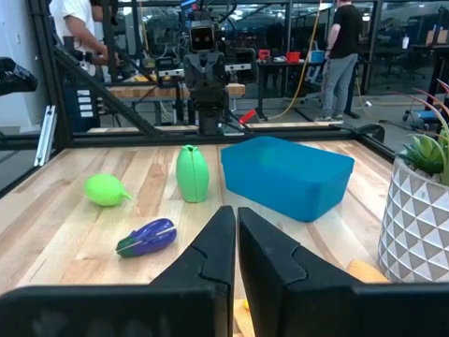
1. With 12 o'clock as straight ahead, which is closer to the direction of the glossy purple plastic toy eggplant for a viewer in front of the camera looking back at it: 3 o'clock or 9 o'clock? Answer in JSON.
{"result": "3 o'clock"}
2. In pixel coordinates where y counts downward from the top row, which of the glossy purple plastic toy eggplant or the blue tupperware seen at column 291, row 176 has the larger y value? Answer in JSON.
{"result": "the glossy purple plastic toy eggplant"}
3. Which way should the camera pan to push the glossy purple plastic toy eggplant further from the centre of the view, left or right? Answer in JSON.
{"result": "right"}
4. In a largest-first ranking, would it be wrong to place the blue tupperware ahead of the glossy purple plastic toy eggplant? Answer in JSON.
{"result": "no"}
